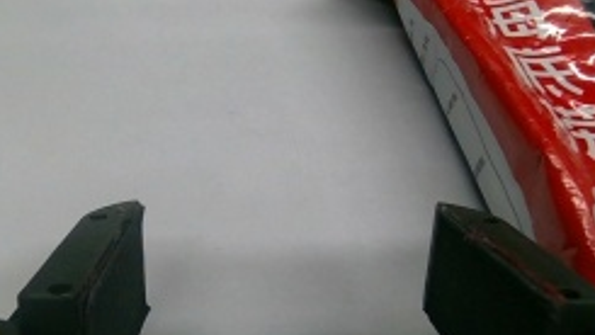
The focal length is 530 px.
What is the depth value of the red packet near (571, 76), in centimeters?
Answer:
Measured from the camera, the red packet near (571, 76) is 13.9 centimeters away.
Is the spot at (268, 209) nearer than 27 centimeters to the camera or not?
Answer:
yes
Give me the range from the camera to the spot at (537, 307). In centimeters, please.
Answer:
Relative to the camera, the spot at (537, 307) sits at a depth of 6.7 centimeters.
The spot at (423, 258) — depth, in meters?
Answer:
The distance between the lens and the spot at (423, 258) is 0.130 meters.
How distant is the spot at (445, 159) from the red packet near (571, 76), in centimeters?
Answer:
The straight-line distance between the red packet near (571, 76) and the spot at (445, 159) is 3.5 centimeters.
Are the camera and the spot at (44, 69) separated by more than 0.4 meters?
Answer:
no
